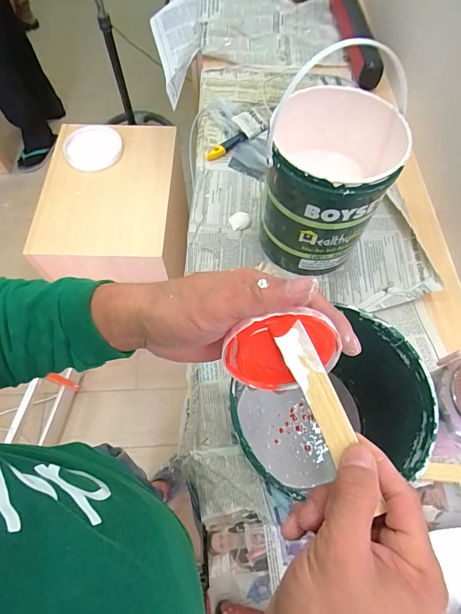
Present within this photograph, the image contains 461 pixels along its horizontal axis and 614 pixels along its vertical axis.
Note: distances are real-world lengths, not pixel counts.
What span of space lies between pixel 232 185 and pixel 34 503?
0.597m

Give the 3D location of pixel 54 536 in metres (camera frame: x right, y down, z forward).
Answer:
(-0.104, 0.136, 0.216)

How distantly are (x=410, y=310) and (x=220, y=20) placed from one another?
89.1cm

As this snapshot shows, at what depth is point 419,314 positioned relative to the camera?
571 millimetres

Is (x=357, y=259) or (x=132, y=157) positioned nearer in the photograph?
(x=357, y=259)

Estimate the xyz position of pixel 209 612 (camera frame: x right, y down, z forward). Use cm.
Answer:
(-2.4, 34.8, 41.5)

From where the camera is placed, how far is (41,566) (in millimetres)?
202

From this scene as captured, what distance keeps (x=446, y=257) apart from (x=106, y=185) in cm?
93.8

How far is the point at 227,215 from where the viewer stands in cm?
65.5

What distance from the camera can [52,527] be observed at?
0.710 ft

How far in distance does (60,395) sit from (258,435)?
110.2 cm

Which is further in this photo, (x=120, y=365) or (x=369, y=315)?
(x=120, y=365)

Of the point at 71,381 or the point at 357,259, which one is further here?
the point at 71,381

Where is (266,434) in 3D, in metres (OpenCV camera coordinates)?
(0.046, 0.166, 0.474)

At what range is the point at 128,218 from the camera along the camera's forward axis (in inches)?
41.91

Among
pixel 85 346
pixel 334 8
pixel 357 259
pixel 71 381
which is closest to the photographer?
pixel 85 346

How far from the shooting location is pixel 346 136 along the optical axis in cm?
53.7

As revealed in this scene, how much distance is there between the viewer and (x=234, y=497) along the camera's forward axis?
17.95 inches

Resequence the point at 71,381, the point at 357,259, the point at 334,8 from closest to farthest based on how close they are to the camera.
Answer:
the point at 357,259 → the point at 334,8 → the point at 71,381

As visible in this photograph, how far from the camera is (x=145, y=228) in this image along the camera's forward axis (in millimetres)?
1064

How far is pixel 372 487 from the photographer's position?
209mm

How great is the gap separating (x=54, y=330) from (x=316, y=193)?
326 millimetres

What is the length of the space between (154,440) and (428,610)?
1235 mm
